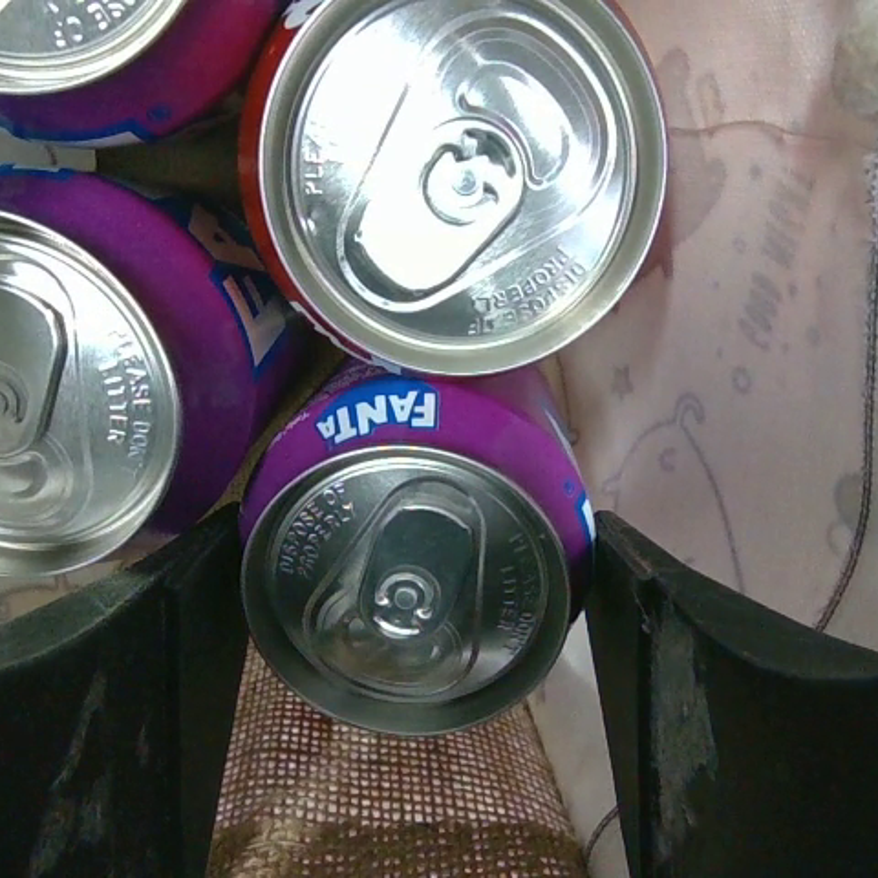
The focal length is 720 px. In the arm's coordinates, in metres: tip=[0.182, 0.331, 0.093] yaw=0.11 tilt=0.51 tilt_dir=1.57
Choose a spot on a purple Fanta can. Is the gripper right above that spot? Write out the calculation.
Purple Fanta can: pixel (403, 613)
Spot straight below the gripper: (437, 514)
Gap right in the picture ≈ -0.006 m
Gap up in the picture ≈ 0.006 m, after correcting for the viewing angle (in raw pixels, the point is below the landing spot)
Picture right, in the arm's axes = (cos(yaw), sin(yaw)) = (cos(0.11), sin(0.11)) = (0.994, 0.110)
Picture up, in the arm's axes = (-sin(yaw), cos(yaw)) = (-0.110, 0.994)
Move = gap right × picture right + gap up × picture up = -0.006 × (0.994, 0.110) + 0.006 × (-0.110, 0.994) = (-0.007, 0.005) m
Target = tip + move = (0.182, 0.331) + (-0.007, 0.005) = (0.175, 0.336) m
Length of the move = √((-0.007)² + 0.005²) = 0.009 m
Lined up (within 0.02 m)? 0.009 < 0.02, so yes
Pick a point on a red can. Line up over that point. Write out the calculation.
Red can: pixel (458, 165)
Spot straight below the gripper: (437, 514)
Gap right in the picture ≈ 0.002 m
Gap up in the picture ≈ 0.068 m
Picture right, in the arm's axes = (cos(yaw), sin(yaw)) = (cos(0.11), sin(0.11)) = (0.994, 0.110)
Picture up, in the arm's axes = (-sin(yaw), cos(yaw)) = (-0.110, 0.994)
Move = gap right × picture right + gap up × picture up = 0.002 × (0.994, 0.110) + 0.068 × (-0.110, 0.994) = (-0.005, 0.068) m
Target = tip + move = (0.182, 0.331) + (-0.005, 0.068) = (0.177, 0.399) m
Length of the move = √((-0.005)² + 0.068²) = 0.068 m
Already lined up (within 0.02 m)? 0.068 ≥ 0.02, so no
